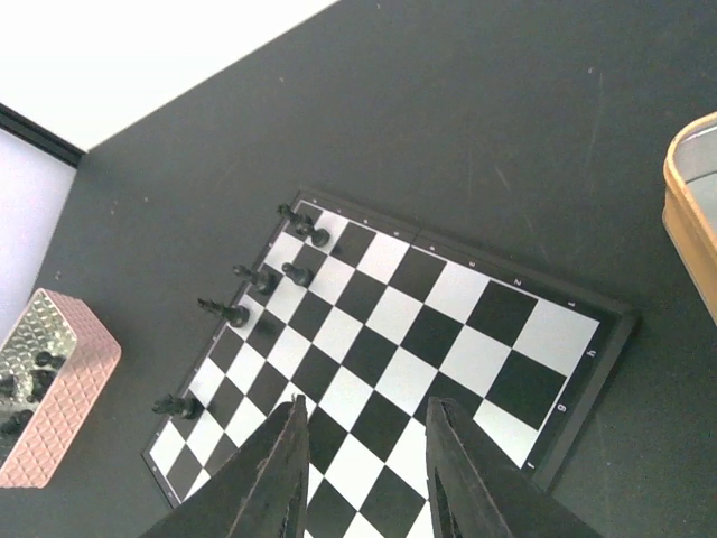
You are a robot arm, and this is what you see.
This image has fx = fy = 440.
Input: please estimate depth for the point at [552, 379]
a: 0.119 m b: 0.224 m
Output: b
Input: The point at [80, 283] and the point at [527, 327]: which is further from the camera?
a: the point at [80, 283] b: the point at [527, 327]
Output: a
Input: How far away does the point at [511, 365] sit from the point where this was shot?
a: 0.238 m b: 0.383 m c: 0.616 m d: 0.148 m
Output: a
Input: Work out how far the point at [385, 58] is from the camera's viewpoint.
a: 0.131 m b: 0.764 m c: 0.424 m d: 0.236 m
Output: c
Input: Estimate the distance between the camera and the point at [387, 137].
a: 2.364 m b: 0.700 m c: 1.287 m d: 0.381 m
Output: d
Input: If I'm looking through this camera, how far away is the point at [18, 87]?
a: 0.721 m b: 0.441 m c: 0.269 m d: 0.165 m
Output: a
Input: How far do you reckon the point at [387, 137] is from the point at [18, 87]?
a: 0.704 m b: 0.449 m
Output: a
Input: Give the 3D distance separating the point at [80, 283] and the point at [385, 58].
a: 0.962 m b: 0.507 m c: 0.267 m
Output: b
